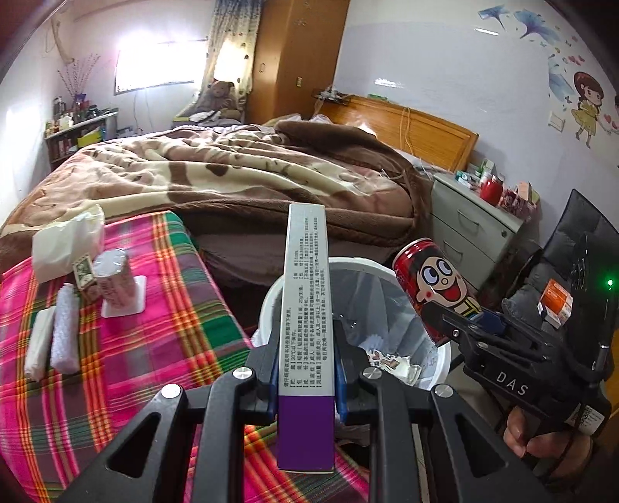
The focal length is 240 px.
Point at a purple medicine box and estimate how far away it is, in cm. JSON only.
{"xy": [306, 446], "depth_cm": 6.9}
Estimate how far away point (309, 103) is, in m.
1.723
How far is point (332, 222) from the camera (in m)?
0.608
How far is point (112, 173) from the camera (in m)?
0.623
